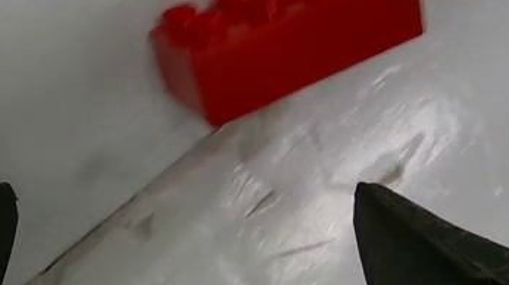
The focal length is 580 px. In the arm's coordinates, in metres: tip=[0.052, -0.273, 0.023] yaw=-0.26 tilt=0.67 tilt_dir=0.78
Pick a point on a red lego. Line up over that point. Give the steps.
Red lego: pixel (268, 40)
Where the gripper would land: (156, 168)
Gap right in the picture ≈ 0.019 m
Gap up in the picture ≈ 0.040 m
Picture right, in the arm's axes = (cos(yaw), sin(yaw)) = (cos(-0.26), sin(-0.26)) = (0.966, -0.257)
Picture up, in the arm's axes = (-sin(yaw), cos(yaw)) = (0.257, 0.966)
Move = gap right × picture right + gap up × picture up = 0.019 × (0.966, -0.257) + 0.040 × (0.257, 0.966) = (0.029, 0.034) m
Goal = tip + move = (0.052, -0.273) + (0.029, 0.034) = (0.081, -0.239) m
Distance to move = √(0.029² + 0.034²) = 0.045 m
Lined up before the move (within 0.02 m)? 0.045 ≥ 0.02, so no
